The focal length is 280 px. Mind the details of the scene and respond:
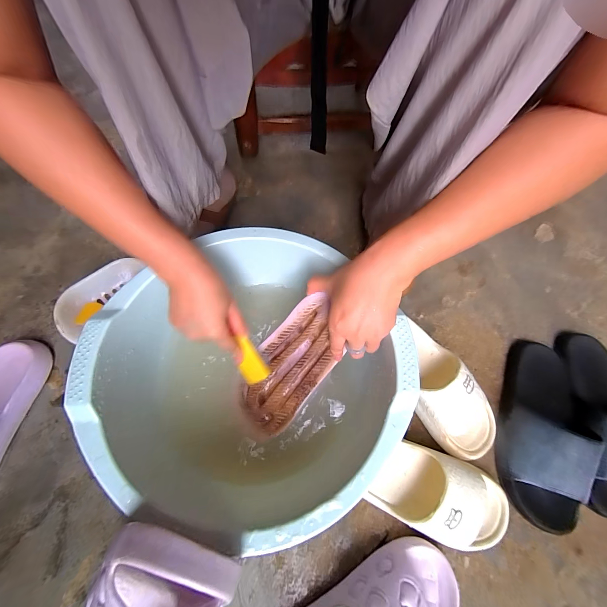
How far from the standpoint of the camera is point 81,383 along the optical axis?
0.29 metres

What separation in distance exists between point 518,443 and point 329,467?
11.26 inches

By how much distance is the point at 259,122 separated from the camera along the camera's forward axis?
1.893 feet

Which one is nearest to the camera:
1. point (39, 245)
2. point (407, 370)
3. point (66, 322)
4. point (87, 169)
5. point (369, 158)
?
point (87, 169)

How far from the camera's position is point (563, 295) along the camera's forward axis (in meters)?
0.53

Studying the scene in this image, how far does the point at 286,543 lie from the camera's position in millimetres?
254

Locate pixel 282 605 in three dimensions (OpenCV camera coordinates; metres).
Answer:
(-0.026, 0.383, 0.350)

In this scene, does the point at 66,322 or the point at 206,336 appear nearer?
the point at 206,336

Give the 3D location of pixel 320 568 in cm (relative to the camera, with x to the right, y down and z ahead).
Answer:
(2.3, 35.0, 36.5)

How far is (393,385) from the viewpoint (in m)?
0.31

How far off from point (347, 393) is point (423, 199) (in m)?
0.28

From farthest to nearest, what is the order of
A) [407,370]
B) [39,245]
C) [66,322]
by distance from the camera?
[39,245] → [66,322] → [407,370]

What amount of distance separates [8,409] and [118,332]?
0.791ft

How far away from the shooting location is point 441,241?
262 millimetres

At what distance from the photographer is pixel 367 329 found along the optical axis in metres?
0.30

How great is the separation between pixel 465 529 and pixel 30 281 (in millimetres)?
779

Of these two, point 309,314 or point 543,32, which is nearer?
point 543,32

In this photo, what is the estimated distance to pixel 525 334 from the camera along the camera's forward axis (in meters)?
0.49

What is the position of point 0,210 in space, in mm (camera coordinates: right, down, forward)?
(-582, -178, 531)

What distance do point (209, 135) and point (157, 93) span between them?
118mm

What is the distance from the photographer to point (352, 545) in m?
0.38

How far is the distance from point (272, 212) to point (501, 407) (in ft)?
1.77
